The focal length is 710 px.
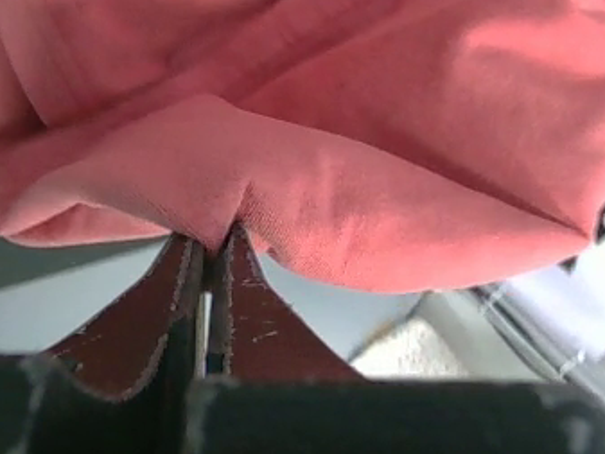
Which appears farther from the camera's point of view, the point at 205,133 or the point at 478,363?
the point at 478,363

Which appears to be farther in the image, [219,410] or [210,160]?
[210,160]

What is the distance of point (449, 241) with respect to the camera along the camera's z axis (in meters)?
0.174

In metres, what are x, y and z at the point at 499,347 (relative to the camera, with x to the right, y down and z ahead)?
(0.250, 0.151, 0.940)

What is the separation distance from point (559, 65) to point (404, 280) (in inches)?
3.16

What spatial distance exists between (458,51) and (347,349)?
736mm

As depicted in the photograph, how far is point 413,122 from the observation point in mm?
213

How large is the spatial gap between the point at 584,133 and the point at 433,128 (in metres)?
0.041

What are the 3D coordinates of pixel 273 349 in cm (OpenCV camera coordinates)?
(-0.3, 1.4, 8.4)

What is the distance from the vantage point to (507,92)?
0.202 metres

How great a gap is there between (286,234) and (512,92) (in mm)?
88

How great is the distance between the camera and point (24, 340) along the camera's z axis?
1.256ft

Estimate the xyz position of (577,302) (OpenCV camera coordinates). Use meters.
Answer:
(0.307, 0.083, 0.828)

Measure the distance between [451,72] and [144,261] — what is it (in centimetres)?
25.5

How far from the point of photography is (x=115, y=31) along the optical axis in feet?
0.835

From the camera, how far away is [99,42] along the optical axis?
9.87 inches

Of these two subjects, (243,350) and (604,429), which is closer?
(604,429)

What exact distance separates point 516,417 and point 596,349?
0.855m

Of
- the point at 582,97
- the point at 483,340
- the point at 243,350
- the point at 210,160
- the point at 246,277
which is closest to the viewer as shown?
the point at 243,350

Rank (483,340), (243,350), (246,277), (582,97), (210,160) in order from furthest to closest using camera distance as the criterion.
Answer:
(483,340) → (582,97) → (210,160) → (246,277) → (243,350)

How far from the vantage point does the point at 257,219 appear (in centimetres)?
15.2

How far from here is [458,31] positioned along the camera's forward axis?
20.5 centimetres

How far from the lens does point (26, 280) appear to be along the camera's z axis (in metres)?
0.343
